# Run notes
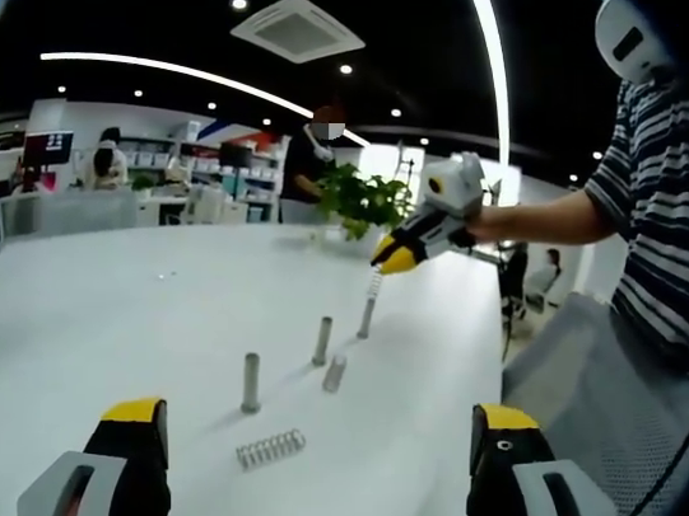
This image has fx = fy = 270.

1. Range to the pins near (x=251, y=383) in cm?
The pins near (x=251, y=383) sit about 18.9 cm away.
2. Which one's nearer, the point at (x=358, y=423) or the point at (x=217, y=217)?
Closer: the point at (x=358, y=423)
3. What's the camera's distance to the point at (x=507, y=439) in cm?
The point at (x=507, y=439) sits about 6.4 cm away.
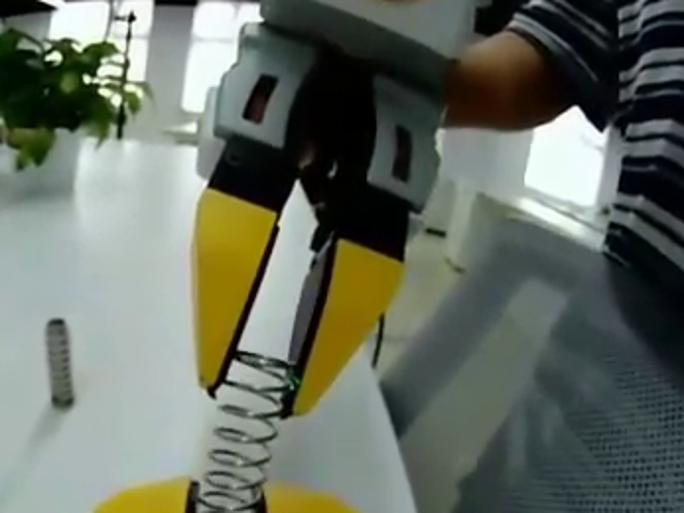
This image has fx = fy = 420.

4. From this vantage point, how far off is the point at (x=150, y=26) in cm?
It's roughly 402.8 cm from the lens.
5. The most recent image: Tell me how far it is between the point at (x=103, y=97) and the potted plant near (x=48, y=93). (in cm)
Somewhere around 10.5 cm.
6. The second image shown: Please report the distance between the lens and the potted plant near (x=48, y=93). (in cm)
It's 55.0 cm away.
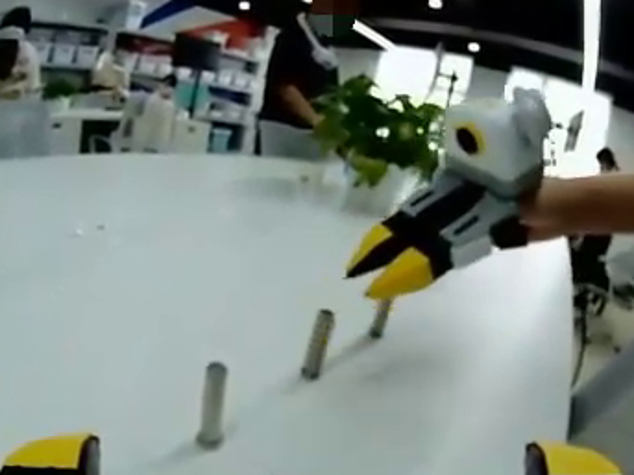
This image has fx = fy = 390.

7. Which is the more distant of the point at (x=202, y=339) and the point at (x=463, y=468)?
My answer is the point at (x=202, y=339).
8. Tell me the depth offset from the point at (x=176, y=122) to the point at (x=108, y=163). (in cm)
That's about -189.2 cm.
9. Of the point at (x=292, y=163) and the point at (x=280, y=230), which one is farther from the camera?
The more distant is the point at (x=292, y=163).
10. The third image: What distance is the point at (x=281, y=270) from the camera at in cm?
I'd say 49.2 cm.
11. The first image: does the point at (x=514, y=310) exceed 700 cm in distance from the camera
Nope.
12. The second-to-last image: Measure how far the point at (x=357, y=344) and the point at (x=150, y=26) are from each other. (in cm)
I get 524.8 cm.
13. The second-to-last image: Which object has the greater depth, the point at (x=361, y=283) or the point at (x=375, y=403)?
It's the point at (x=375, y=403).
